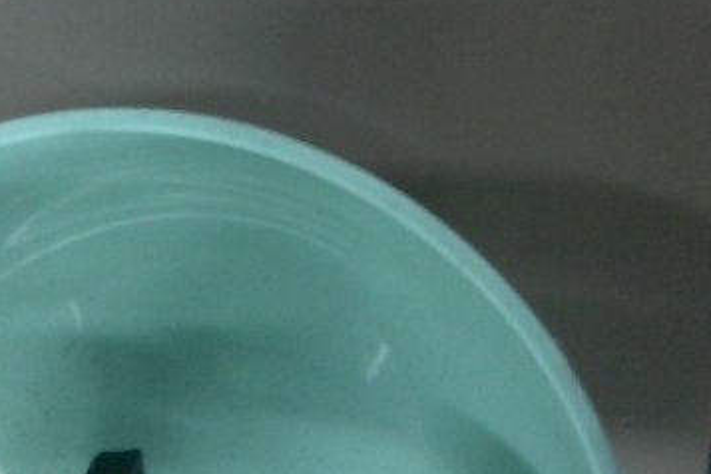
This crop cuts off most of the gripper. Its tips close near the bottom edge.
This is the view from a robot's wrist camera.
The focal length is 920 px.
What's the remaining forward stroke to the green bowl seen at (146, 351)?
(a) 3.3 centimetres
(b) 1.9 centimetres
a
In the image from the wrist camera, what shift lines the gripper up on the green bowl seen at (146, 351)?
(a) left 5.5 centimetres, then up 0.9 centimetres
(b) right 5.5 centimetres, then up 0.9 centimetres
a
